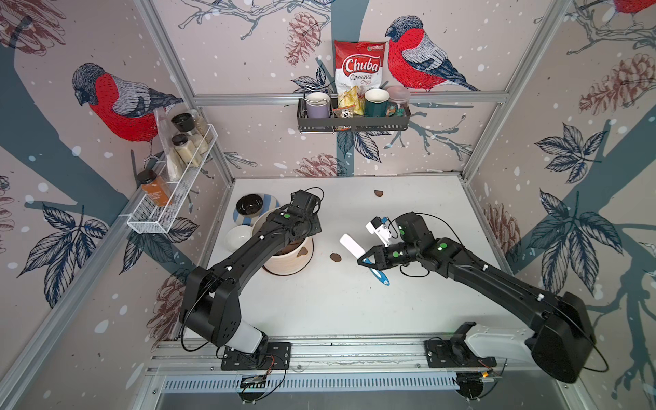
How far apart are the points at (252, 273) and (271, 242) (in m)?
0.073
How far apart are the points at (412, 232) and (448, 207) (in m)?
0.592
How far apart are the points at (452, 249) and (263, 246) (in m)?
0.425
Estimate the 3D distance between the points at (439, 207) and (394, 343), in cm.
60.7
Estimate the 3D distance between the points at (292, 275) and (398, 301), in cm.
38.1
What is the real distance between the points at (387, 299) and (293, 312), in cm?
32.1
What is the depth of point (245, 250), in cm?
50.6
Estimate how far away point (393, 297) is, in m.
0.863
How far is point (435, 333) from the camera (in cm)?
80.0
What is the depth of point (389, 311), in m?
0.832
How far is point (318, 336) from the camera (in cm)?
80.1
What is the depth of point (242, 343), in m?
0.573
